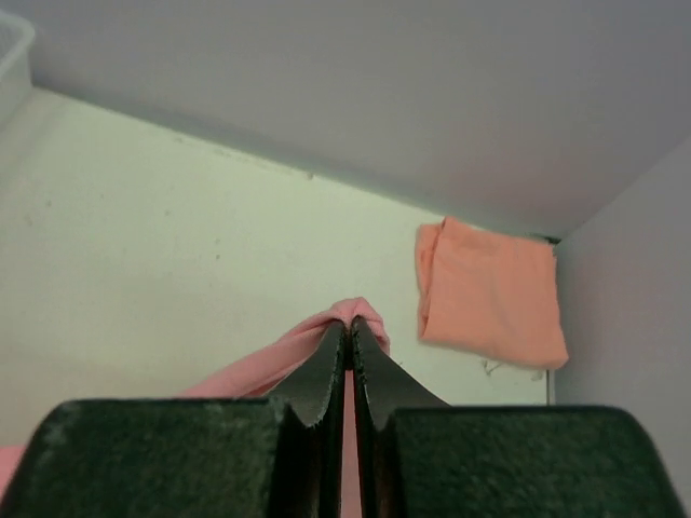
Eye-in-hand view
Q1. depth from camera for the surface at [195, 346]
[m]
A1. The camera is 0.561 m from the surface at [195, 346].

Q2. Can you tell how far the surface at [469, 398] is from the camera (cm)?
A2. It's 60.6 cm away.

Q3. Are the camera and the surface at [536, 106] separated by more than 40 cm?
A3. yes

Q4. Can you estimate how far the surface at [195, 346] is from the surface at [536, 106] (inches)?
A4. It comes to 22.2 in.

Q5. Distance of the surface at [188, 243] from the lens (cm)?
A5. I'd estimate 63.0 cm.

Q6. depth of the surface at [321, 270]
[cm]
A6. The camera is 65.5 cm from the surface at [321, 270].

